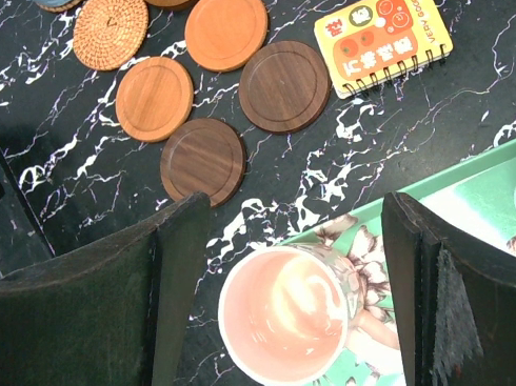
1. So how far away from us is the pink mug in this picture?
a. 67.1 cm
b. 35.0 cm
b
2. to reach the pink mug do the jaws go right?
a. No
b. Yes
a
